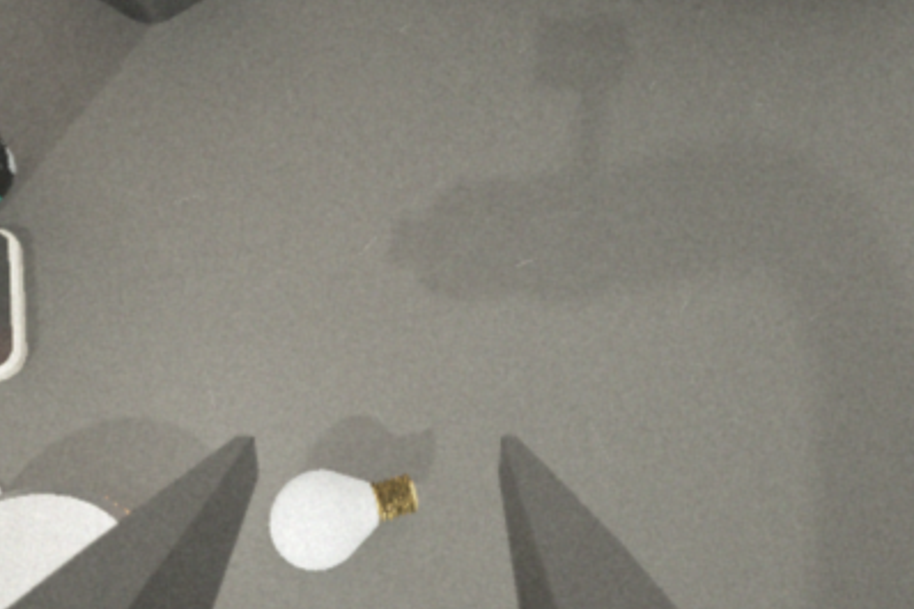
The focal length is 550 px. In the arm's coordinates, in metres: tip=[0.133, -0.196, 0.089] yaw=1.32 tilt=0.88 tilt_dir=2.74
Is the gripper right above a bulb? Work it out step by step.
Bulb: pixel (334, 515)
Going straight down, the gripper lands at: (350, 519)
Offset right in the image ≈ -0.006 m
Offset up in the image ≈ 0.000 m
Image right, in the arm's axes = (cos(yaw), sin(yaw)) = (cos(1.32), sin(1.32)) = (0.248, 0.969)
Image up, in the arm's axes = (-sin(yaw), cos(yaw)) = (-0.969, 0.248)
Move = offset right × image right + offset up × image up = -0.006 × (0.248, 0.969) + 0.000 × (-0.969, 0.248) = (-0.001, -0.006) m
New position = tip + move = (0.133, -0.196) + (-0.001, -0.006) = (0.132, -0.202) m
Distance to move = √((-0.001)² + (-0.006)²) = 0.006 m
Lined up (within 0.02 m)? 0.006 < 0.02, so yes
